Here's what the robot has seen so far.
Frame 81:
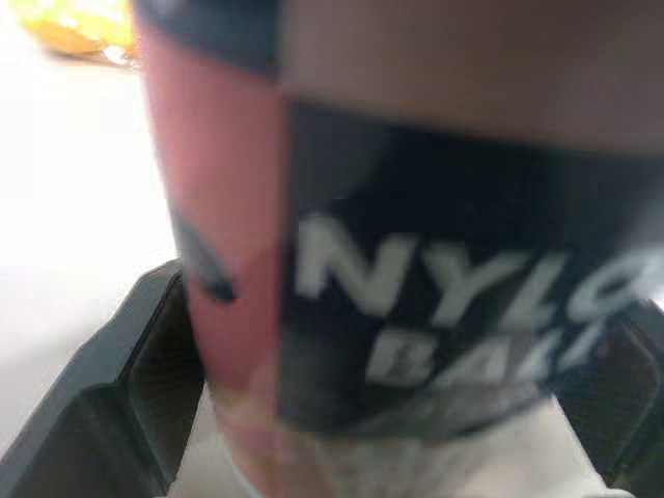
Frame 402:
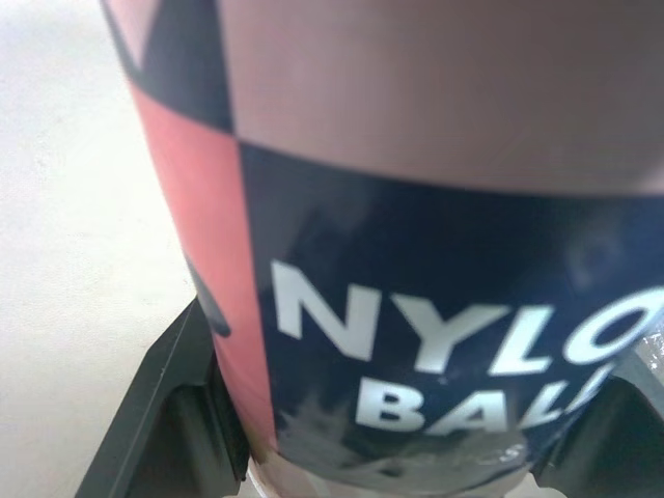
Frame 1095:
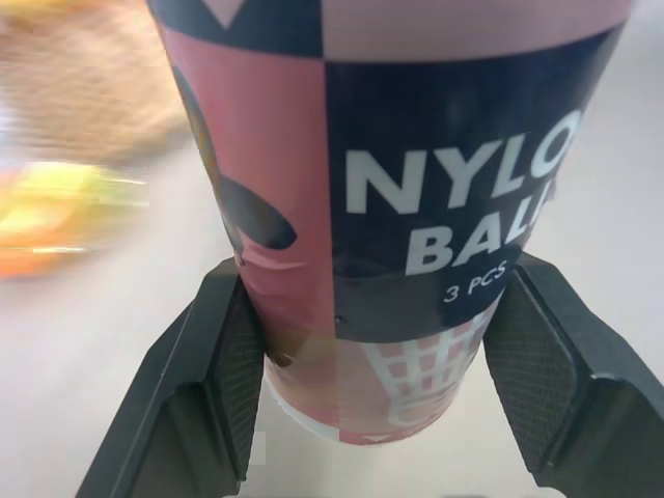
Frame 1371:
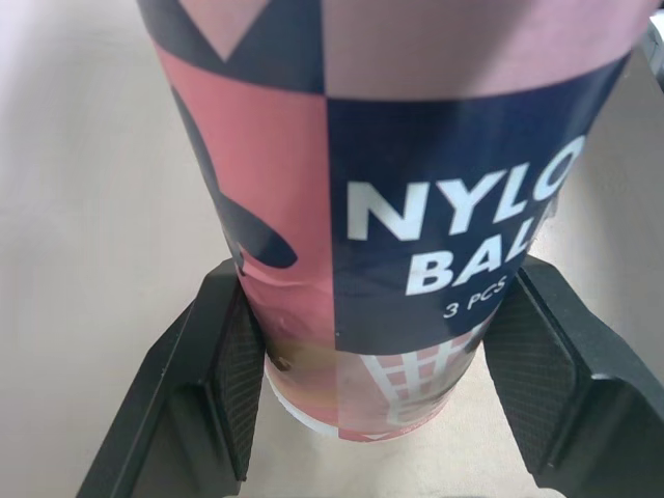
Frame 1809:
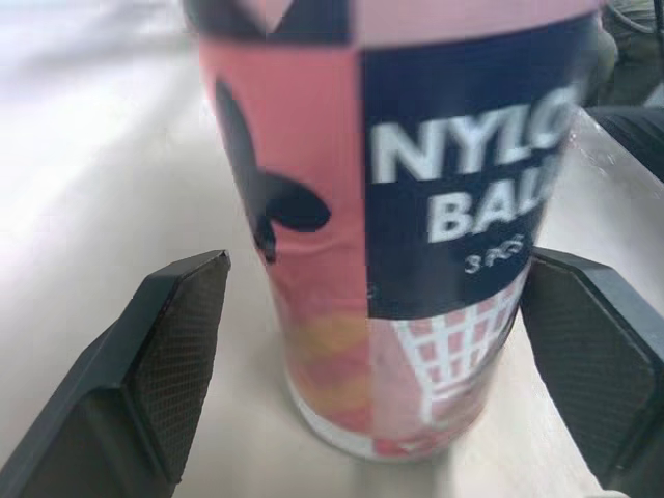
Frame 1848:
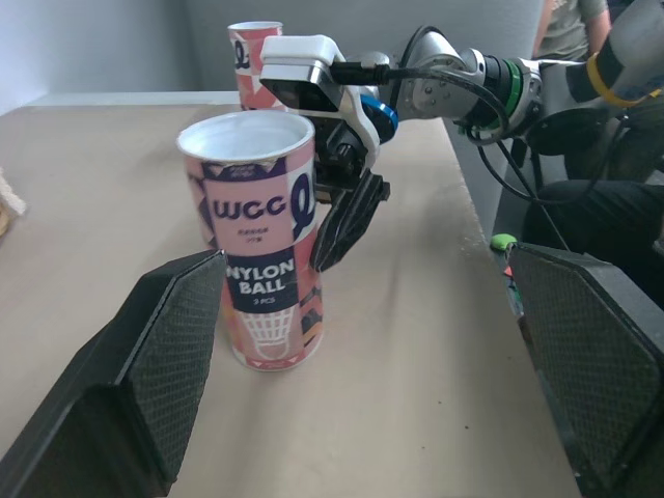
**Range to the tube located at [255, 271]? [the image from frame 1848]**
0.219 m

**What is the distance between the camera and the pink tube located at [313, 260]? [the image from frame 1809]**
0.063 m

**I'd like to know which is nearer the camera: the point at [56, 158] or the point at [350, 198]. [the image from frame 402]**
the point at [350, 198]

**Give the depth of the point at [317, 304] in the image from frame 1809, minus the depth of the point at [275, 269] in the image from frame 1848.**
-0.151 m

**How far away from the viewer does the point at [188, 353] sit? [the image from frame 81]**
0.069 m

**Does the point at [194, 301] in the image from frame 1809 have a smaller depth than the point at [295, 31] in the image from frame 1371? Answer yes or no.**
no

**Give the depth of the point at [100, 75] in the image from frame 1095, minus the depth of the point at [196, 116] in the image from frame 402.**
0.253 m

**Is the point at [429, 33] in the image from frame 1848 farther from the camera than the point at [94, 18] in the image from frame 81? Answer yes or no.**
yes

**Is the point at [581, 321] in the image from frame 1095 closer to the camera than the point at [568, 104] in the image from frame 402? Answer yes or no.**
no

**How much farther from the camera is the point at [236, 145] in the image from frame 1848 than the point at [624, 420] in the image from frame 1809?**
0.159 m

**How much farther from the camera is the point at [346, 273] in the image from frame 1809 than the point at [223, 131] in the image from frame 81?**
0.023 m

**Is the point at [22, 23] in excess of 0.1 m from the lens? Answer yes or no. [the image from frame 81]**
yes

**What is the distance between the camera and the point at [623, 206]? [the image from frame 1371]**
0.150 m

